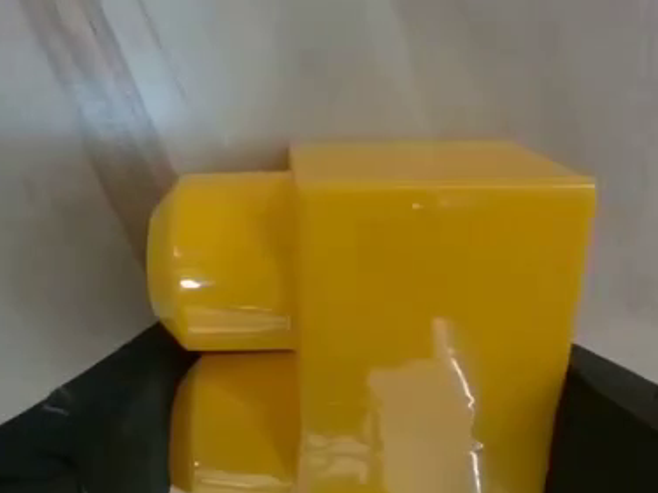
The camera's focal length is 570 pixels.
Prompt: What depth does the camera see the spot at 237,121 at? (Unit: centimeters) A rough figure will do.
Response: ~9cm

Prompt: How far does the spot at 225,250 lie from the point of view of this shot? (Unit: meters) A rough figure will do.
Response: ~0.08m

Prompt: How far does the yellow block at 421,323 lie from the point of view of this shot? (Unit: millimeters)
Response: ~78mm

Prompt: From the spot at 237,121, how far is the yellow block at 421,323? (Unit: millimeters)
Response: ~41mm

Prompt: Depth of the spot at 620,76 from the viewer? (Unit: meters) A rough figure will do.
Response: ~0.09m

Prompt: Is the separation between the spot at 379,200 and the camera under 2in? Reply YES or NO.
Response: NO

